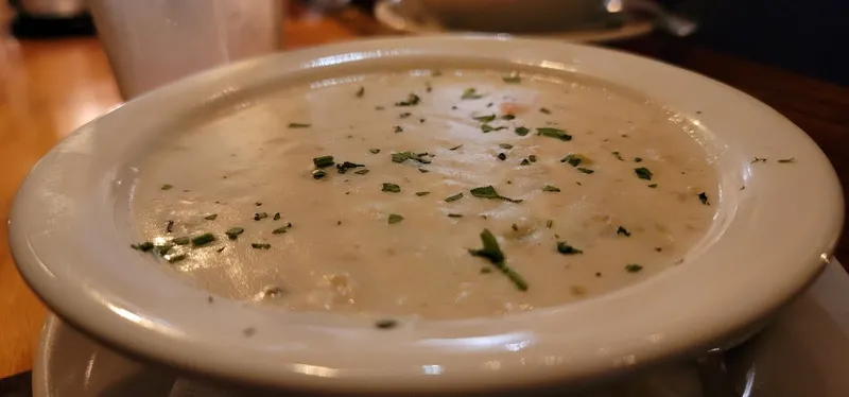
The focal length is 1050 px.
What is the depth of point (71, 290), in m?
0.176
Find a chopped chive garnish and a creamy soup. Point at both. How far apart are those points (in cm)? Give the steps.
Chopped chive garnish: pixel (498, 259), depth ~ 19.7 cm
Creamy soup: pixel (429, 193), depth ~ 22.4 cm
Difference in the image plane ~ 1.8 cm
Depth difference = 22.4 - 19.7 = 2.7 cm
Distance = sqrt(difference in the image plane**2 + depth difference**2) = sqrt(1.8**2 + 2.7**2) = 3.2 cm
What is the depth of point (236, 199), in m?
0.226
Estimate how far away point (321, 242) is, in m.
0.206
